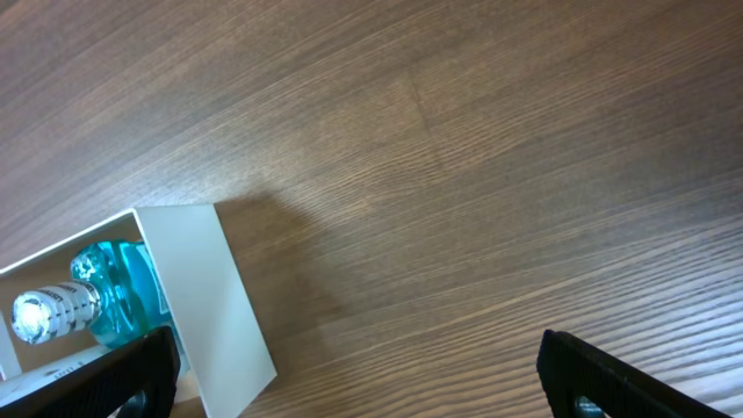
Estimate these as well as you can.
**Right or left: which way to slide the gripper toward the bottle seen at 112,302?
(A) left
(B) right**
A

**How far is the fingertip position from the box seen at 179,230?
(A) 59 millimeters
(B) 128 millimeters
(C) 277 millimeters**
C

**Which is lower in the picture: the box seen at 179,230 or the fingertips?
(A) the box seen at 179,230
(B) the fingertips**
B

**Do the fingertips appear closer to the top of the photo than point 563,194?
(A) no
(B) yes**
A

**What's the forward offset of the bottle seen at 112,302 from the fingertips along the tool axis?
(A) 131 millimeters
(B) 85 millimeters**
A

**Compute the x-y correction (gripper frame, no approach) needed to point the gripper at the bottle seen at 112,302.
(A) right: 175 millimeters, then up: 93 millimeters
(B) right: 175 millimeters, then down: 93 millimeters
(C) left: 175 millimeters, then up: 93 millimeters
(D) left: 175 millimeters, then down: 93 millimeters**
D

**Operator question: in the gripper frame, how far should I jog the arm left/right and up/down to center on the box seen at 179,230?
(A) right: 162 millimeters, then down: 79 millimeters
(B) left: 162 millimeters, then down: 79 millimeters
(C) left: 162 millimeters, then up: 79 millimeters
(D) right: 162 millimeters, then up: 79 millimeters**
B

